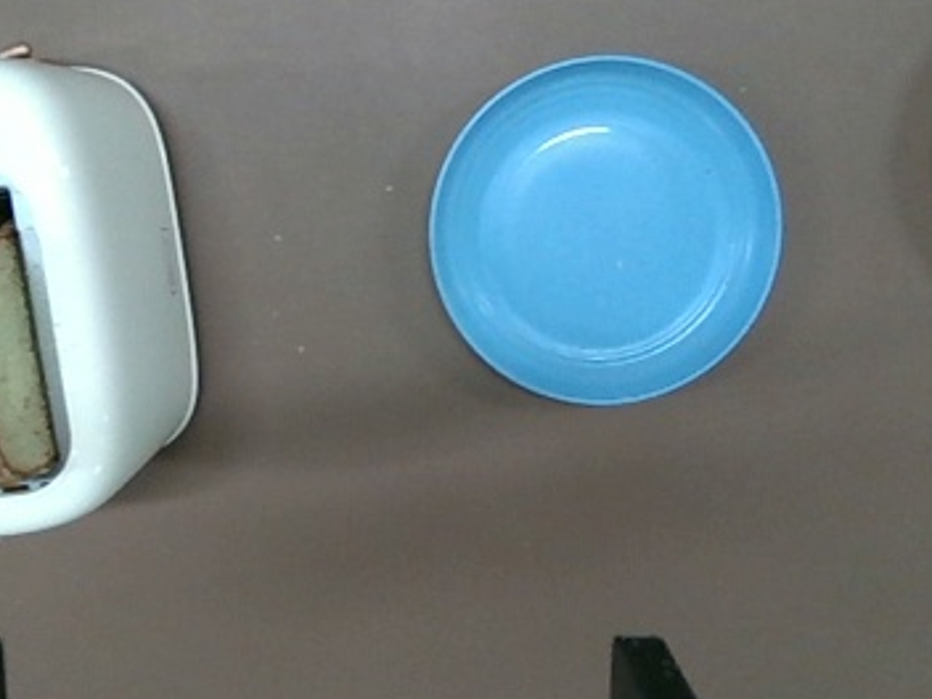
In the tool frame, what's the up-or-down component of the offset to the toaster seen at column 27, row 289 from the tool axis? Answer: 2.6 centimeters up in the wrist view.
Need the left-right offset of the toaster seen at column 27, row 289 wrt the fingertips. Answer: 15.0 centimeters left, approximately.
